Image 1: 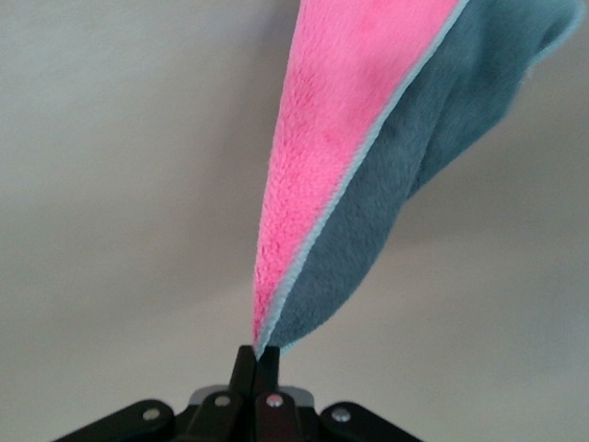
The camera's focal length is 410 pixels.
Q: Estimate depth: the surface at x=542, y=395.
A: roughly 14.2 inches
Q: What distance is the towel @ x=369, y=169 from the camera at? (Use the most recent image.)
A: roughly 8.4 inches
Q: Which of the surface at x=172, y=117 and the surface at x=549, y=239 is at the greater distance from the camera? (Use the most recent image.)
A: the surface at x=549, y=239
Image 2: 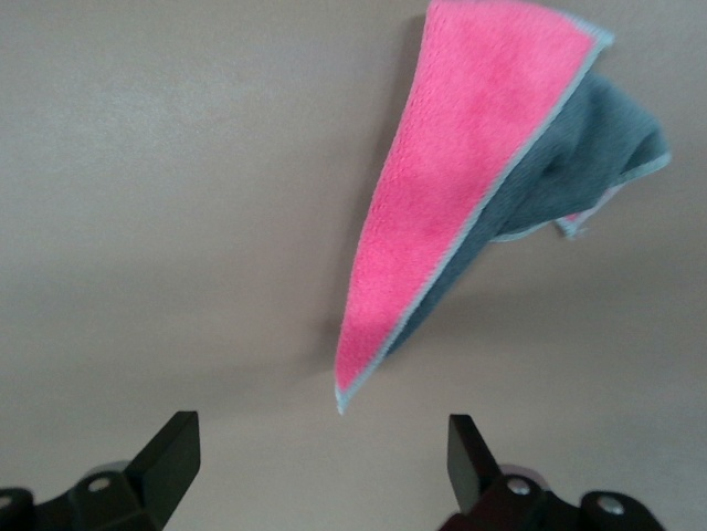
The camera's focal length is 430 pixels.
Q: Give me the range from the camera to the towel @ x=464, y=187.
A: roughly 9.1 inches
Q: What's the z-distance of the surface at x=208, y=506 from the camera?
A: roughly 12.5 inches
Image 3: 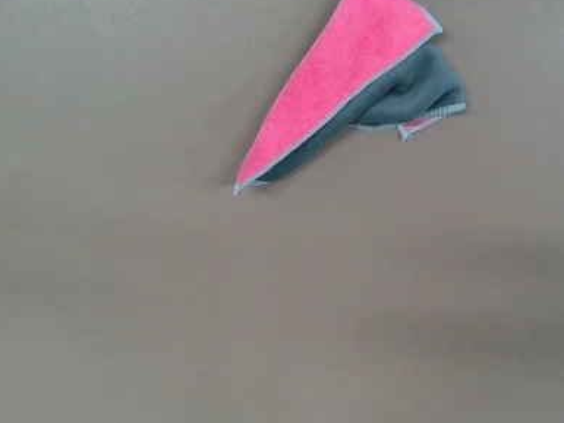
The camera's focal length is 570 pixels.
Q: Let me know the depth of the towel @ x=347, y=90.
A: roughly 20.5 inches
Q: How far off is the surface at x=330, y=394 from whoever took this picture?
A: roughly 24.4 inches
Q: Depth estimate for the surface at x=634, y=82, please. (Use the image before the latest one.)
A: roughly 9.3 inches
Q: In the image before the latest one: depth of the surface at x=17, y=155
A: roughly 9.8 inches
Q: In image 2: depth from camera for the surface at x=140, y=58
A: roughly 9.2 inches
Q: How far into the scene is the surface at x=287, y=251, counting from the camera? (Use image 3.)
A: roughly 23.1 inches
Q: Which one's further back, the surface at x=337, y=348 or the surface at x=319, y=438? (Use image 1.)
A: the surface at x=337, y=348
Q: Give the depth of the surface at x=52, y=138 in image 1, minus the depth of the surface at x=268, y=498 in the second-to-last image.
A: -2.1 inches
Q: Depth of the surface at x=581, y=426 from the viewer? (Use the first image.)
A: roughly 14.9 inches
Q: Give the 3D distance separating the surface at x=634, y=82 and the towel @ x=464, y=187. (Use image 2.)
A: roughly 4.5 inches
